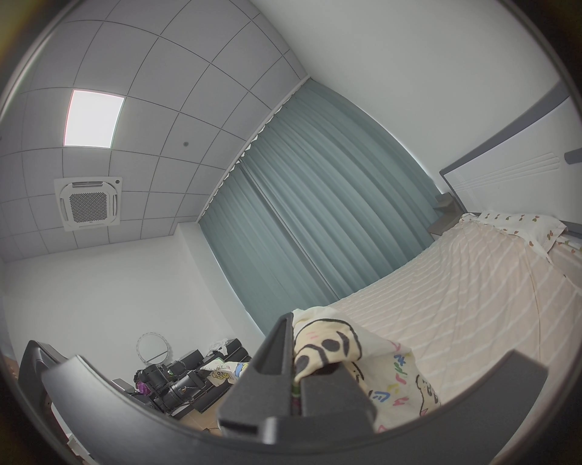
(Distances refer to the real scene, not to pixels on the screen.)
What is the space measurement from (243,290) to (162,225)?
197.6cm

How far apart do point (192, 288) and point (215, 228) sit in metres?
1.232

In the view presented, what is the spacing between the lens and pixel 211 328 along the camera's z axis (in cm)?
232.7

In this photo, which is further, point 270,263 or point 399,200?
point 270,263

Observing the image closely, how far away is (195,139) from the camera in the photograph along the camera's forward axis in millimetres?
1640

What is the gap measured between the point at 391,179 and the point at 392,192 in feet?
0.484

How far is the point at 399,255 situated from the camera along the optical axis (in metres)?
1.494

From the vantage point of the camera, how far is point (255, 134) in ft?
7.042

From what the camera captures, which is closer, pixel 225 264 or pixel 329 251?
pixel 329 251

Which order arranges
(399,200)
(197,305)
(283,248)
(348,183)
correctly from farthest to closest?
(197,305) > (283,248) > (348,183) > (399,200)

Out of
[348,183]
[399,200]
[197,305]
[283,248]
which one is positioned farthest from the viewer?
[197,305]

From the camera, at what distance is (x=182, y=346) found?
70.99 inches

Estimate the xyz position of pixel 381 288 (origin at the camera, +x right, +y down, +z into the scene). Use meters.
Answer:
(0.756, 0.466, 1.158)

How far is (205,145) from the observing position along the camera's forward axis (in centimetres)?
180.2

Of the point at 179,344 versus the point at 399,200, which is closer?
the point at 399,200

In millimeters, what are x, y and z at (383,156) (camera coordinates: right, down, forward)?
(1010, -819, 1446)

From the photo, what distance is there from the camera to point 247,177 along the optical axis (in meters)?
2.333

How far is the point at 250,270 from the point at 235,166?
176.5 cm

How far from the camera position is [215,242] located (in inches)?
113.37

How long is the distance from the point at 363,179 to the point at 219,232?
2.514 m

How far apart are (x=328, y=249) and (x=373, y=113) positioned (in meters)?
1.630

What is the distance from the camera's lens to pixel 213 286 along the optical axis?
253.2 centimetres

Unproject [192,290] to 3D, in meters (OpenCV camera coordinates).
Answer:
(-1.821, 1.085, 2.532)
